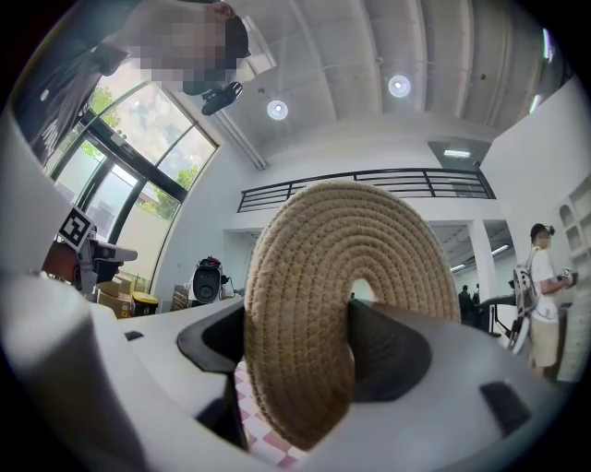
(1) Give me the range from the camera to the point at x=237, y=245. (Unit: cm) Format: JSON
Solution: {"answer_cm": 381.4}
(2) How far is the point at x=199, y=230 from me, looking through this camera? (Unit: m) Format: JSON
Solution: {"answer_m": 2.733}
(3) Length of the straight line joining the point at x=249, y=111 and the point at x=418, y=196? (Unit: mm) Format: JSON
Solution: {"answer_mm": 5396}
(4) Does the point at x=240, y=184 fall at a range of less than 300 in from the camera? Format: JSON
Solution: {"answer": true}
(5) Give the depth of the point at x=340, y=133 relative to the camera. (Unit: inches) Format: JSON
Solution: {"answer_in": 139.2}
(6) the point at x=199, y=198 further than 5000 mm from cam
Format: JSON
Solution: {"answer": false}
